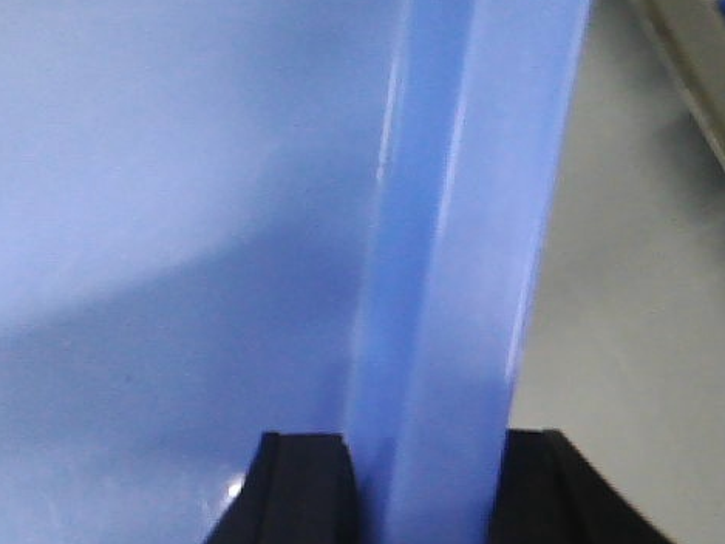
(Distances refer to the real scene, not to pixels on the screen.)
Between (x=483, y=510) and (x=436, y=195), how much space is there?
0.04 meters

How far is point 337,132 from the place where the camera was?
153 mm

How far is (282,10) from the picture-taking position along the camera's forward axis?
0.15 metres

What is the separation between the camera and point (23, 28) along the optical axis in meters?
0.15

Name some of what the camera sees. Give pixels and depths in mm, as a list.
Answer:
- blue tray (112, 209): 151 mm

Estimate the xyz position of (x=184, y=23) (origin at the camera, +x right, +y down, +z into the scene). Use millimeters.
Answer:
(-34, -47, 149)

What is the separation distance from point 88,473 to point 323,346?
2.03 inches

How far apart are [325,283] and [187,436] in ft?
0.13

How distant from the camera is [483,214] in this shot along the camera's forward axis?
9.8 cm

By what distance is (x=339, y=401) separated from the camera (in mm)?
165

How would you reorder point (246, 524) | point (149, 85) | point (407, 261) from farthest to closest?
point (149, 85)
point (407, 261)
point (246, 524)

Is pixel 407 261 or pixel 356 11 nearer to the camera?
pixel 407 261

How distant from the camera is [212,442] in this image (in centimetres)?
15.3

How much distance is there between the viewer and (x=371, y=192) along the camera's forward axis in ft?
0.54

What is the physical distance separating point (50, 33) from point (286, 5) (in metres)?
0.05

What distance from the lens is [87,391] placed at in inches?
6.01

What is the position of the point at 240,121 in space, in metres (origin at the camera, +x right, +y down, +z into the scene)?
(-0.024, -0.030, 0.152)

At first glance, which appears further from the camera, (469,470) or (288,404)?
(288,404)
